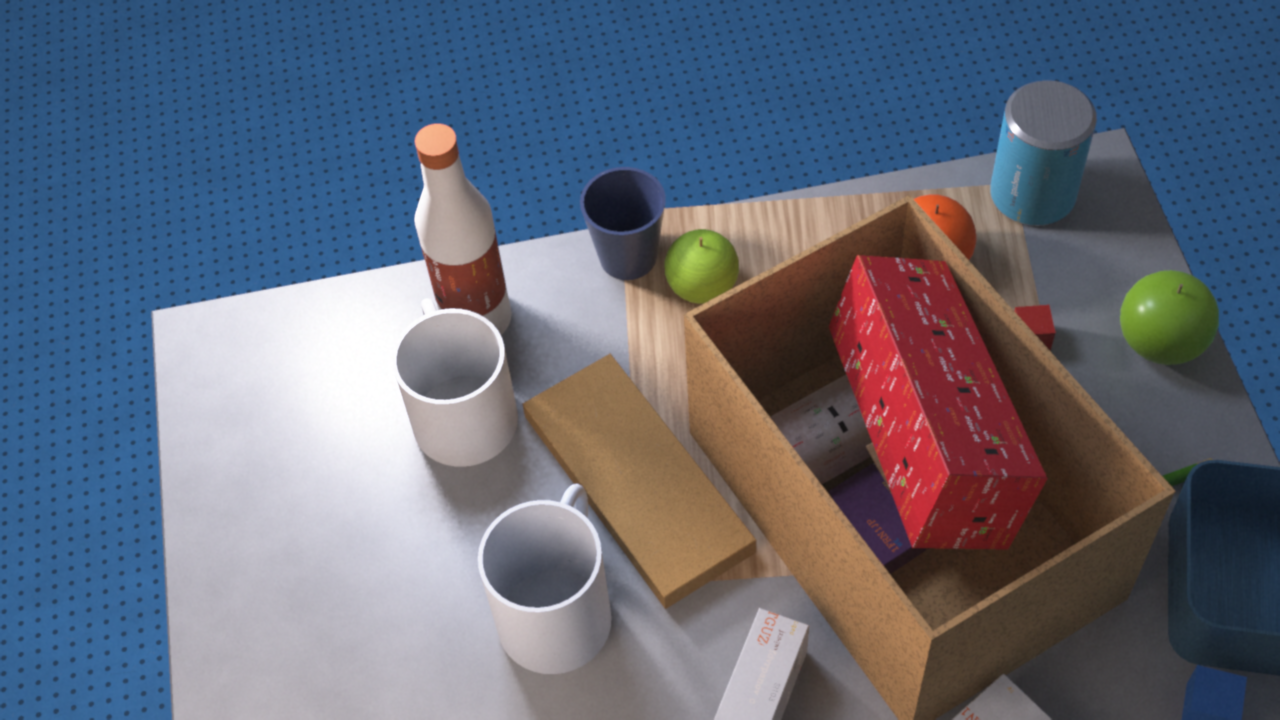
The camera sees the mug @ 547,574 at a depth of 1.32 m.
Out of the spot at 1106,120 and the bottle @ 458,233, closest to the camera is the bottle @ 458,233.
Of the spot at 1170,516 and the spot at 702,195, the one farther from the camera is the spot at 702,195.
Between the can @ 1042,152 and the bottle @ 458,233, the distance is 0.48 m.
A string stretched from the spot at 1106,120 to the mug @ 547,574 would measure 1.49 m.
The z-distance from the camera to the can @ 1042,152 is 1.40 m.
